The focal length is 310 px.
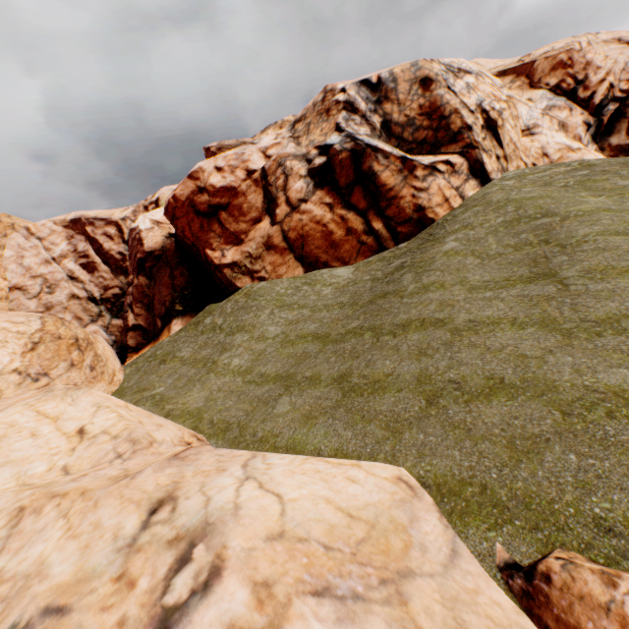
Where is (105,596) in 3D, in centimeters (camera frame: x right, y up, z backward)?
(-281, -378, -423)

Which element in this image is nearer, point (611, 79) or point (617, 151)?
point (611, 79)

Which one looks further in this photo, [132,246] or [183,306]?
[132,246]

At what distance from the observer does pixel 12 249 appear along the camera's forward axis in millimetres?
46344

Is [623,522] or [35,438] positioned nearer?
[623,522]

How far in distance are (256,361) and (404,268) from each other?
9884mm

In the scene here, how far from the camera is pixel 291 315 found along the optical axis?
19.8 meters

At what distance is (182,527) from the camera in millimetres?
5016

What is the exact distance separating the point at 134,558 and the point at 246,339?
14.6m

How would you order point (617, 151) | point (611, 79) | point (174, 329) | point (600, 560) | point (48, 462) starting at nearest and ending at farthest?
point (600, 560)
point (48, 462)
point (174, 329)
point (611, 79)
point (617, 151)

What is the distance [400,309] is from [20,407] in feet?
47.8

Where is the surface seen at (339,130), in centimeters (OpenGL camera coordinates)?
(189, 1389, -2370)

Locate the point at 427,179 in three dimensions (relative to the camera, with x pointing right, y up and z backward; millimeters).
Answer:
(8258, 9916, -23078)

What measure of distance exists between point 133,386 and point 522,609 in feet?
68.0

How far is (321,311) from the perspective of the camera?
18.8 metres

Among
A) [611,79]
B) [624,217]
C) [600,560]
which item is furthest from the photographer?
[611,79]

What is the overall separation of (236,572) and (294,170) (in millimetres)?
24503

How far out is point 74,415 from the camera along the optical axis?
10125 millimetres

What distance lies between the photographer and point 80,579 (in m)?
4.50

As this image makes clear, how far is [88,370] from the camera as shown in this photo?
19.0 meters

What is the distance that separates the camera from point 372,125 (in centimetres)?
2448

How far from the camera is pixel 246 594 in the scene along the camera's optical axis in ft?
13.4

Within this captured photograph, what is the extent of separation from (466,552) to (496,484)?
57.1 inches
